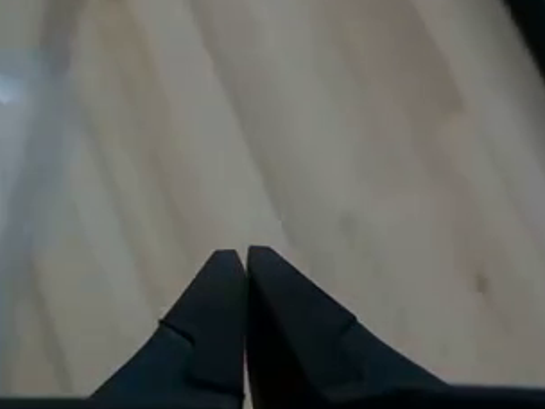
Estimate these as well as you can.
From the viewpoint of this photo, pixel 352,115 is 24 centimeters away.
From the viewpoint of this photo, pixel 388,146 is 24 centimeters away.
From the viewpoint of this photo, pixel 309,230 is 23 centimeters away.
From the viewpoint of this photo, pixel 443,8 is 26 centimeters away.
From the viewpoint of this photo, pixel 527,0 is 26 centimeters away.
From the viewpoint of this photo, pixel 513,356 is 24 centimeters away.
